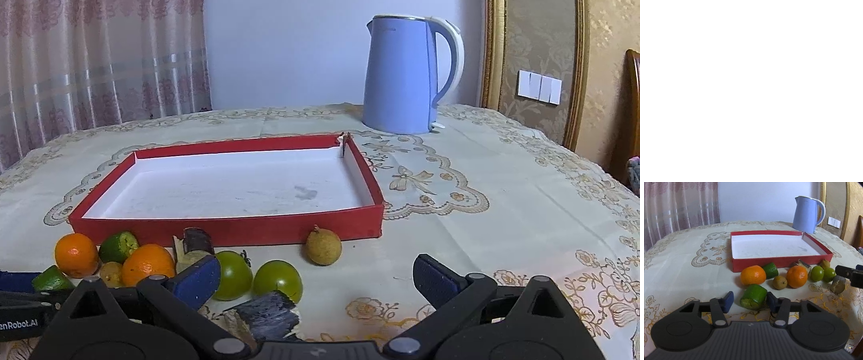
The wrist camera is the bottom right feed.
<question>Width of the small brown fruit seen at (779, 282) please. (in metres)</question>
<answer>0.027 m</answer>
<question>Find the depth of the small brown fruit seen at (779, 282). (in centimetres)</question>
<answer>17.3 cm</answer>
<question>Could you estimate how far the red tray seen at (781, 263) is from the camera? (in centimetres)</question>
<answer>22.3 cm</answer>
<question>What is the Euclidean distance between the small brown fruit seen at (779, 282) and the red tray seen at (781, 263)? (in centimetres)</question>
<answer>6.5 cm</answer>
